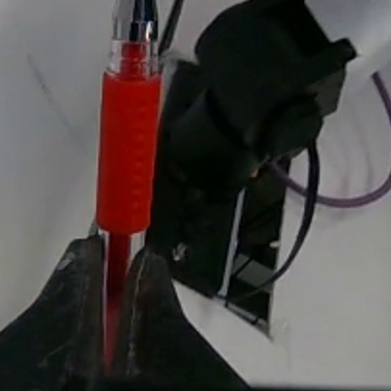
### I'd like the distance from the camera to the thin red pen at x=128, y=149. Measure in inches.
5.2 inches

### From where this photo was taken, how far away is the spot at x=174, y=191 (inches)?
20.3 inches

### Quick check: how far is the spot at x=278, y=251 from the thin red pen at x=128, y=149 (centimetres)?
42.5 centimetres

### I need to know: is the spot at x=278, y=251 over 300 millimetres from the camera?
yes

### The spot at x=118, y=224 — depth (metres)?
0.140 metres

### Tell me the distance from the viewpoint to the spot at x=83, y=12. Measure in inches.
23.1 inches

